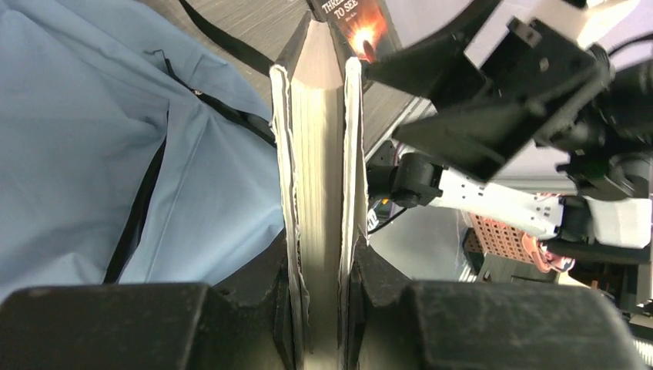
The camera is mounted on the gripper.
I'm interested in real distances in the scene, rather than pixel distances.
The distance of the point at x=244, y=271 from the point at x=294, y=178 is about 3.0 cm.
Along the camera's viewing axis, the point at x=294, y=178 is 7.5 cm out.
The point at x=41, y=276 lies at roughly 28.2 cm from the camera.
From the camera, the point at x=467, y=248 is more distant than the point at x=35, y=278 by 66.5 cm.
